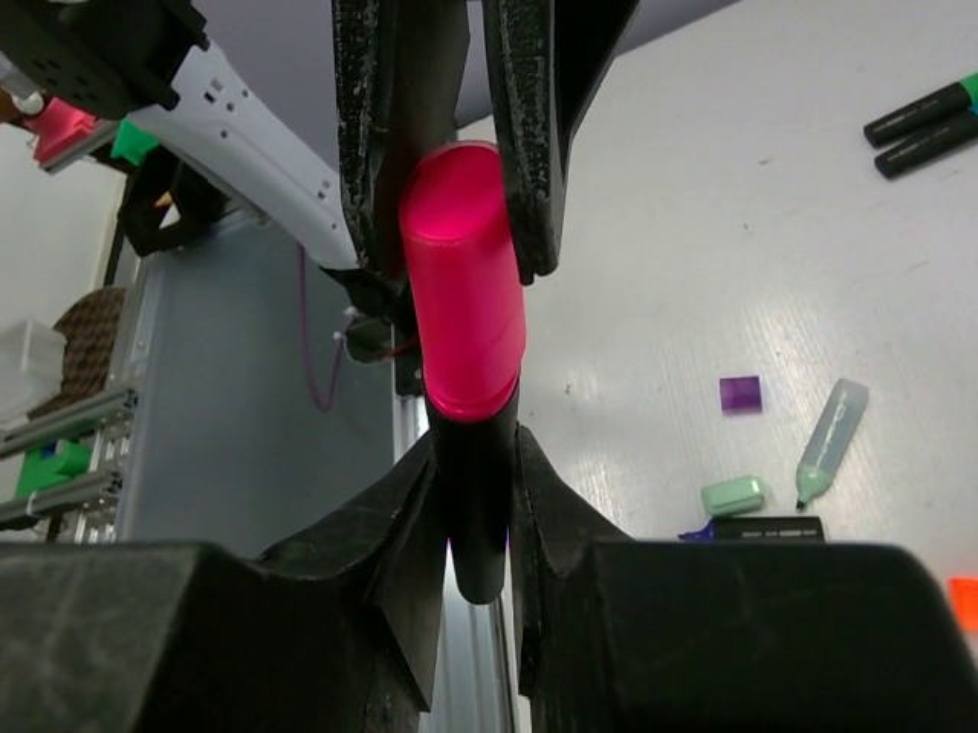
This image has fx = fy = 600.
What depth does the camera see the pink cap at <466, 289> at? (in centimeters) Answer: Roughly 8.2 centimetres.
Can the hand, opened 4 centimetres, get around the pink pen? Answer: Yes.
